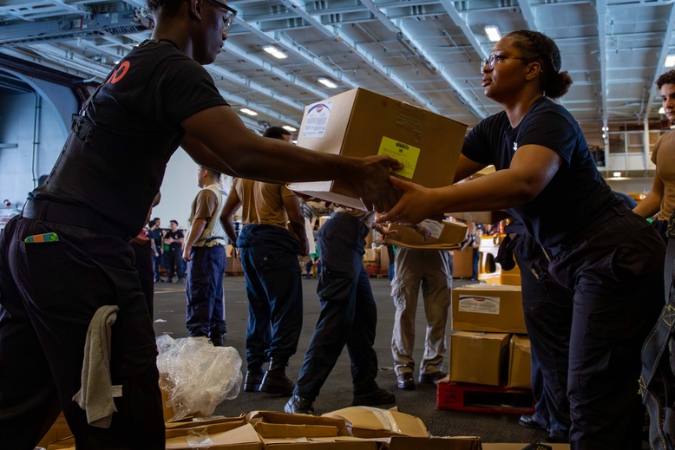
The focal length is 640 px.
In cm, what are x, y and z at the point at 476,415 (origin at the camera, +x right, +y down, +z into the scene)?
(77, 106, 357)

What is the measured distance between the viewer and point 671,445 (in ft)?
5.87

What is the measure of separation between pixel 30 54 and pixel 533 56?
50.7ft

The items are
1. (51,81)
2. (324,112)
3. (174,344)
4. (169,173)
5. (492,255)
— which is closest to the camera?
(324,112)

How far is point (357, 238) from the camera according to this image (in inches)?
144

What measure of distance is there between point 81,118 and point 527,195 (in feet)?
4.00

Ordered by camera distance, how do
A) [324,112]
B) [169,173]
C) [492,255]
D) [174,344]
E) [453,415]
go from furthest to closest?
[169,173] > [492,255] > [453,415] > [174,344] > [324,112]

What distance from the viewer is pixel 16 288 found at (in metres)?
1.54

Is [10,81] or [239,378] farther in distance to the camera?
[10,81]

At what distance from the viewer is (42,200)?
4.99 ft

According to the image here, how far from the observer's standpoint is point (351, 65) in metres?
15.9

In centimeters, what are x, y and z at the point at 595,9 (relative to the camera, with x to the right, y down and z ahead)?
(491, -409, 1188)

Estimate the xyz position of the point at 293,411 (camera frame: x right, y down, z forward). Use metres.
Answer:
(-0.22, 0.95, 3.30)

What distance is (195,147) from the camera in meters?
1.91

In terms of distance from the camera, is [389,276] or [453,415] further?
[389,276]

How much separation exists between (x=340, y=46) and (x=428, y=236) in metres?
11.2

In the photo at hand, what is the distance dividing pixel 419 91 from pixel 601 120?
7.76 meters

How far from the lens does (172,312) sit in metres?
8.49

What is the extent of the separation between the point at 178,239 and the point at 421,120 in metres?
13.9

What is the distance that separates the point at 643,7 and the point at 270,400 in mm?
11450

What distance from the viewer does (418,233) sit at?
13.4 ft

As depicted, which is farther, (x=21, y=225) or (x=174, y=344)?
(x=174, y=344)

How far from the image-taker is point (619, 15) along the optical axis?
12454 millimetres
